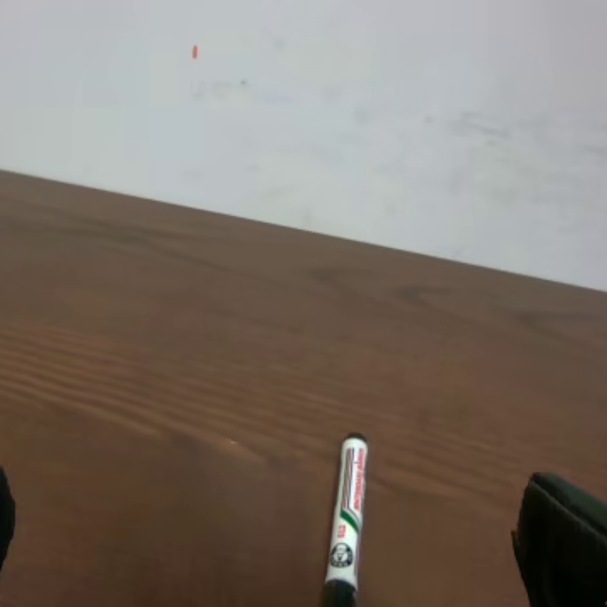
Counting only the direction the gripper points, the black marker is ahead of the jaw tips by 10.2 centimeters.
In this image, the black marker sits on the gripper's right.
